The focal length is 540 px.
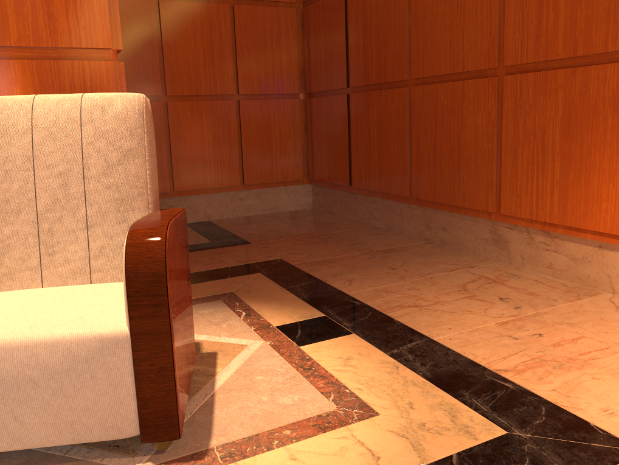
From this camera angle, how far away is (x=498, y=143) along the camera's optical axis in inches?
117

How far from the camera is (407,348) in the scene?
6.65 ft

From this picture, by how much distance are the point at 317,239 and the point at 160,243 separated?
8.39ft

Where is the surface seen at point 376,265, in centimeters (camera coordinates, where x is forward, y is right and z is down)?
(316, 39, 19)

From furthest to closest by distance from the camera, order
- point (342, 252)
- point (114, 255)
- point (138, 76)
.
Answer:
point (138, 76) → point (342, 252) → point (114, 255)

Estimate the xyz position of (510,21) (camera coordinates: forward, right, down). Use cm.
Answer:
(276, 105, -110)

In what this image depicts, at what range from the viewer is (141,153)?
1.72m

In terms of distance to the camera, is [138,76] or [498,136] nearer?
[498,136]

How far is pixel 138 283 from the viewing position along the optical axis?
134 cm

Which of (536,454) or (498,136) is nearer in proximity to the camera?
(536,454)

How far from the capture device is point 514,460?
136 cm

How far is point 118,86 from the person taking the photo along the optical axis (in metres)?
2.23

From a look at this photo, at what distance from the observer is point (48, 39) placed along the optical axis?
6.81ft

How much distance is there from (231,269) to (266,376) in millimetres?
1390

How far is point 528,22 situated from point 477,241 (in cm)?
127

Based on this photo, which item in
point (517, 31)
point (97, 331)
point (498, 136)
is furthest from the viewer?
point (498, 136)

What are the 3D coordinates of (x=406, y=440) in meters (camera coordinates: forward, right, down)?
(1.46, 0.26, 0.55)

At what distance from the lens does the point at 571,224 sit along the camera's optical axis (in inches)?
103

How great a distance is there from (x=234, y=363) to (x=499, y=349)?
97cm

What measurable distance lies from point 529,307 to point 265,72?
3239 mm

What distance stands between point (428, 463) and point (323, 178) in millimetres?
3647

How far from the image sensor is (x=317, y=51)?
466 cm

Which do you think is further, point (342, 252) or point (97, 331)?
point (342, 252)
